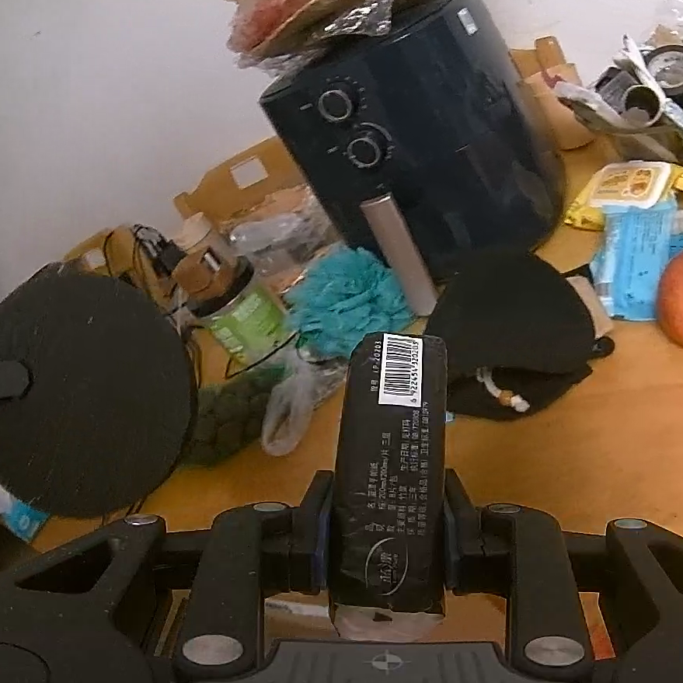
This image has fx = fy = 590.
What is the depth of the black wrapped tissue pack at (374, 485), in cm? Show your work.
Actual size ≈ 2.4 cm
Edge pixels: (333, 485), (445, 485)
Size in pixels = 445 − 333 = 112 px
Depth = focal length × actual size ÷ size in pixels = 590 × 2.4 ÷ 112 = 12.6 cm
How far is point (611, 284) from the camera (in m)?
0.466
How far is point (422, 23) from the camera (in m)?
0.450
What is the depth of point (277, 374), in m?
0.622
